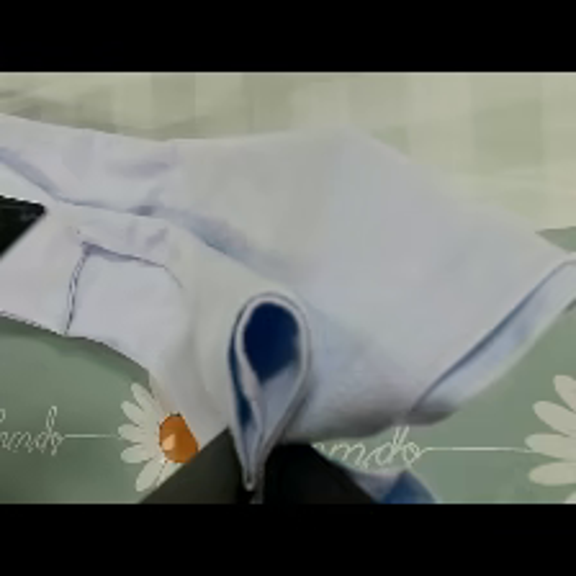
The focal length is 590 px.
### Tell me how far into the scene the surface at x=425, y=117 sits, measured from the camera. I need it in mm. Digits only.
391

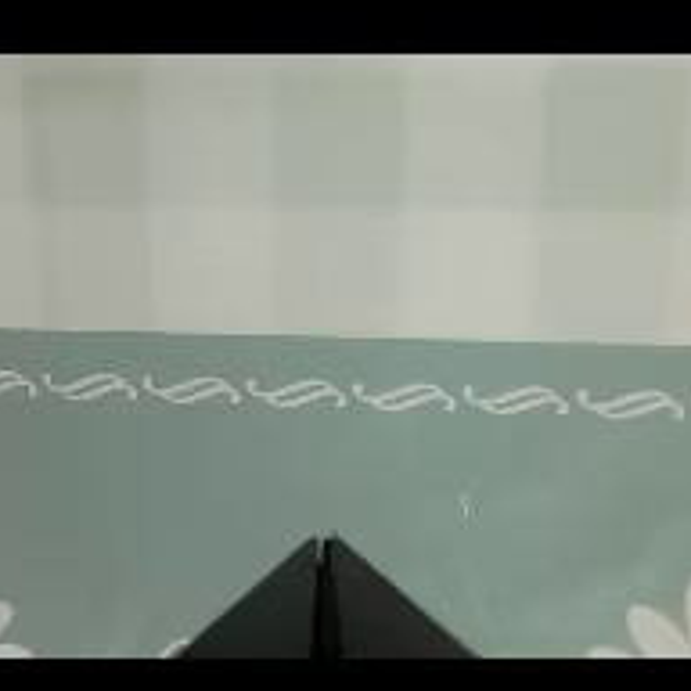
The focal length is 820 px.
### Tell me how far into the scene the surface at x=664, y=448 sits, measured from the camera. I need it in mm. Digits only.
278

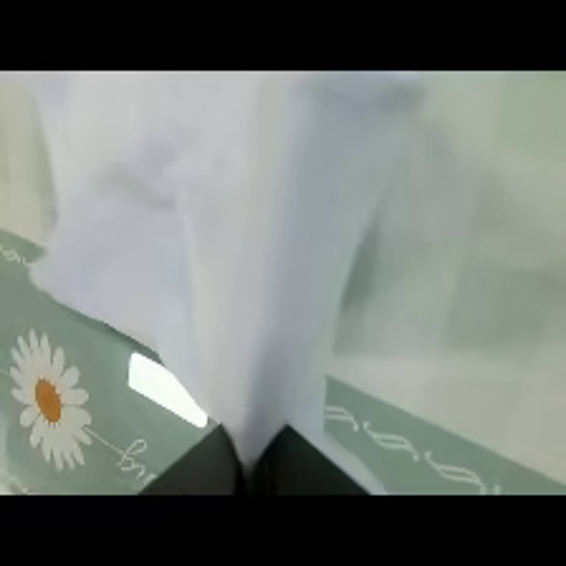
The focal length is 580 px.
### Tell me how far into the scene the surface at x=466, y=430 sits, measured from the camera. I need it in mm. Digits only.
259

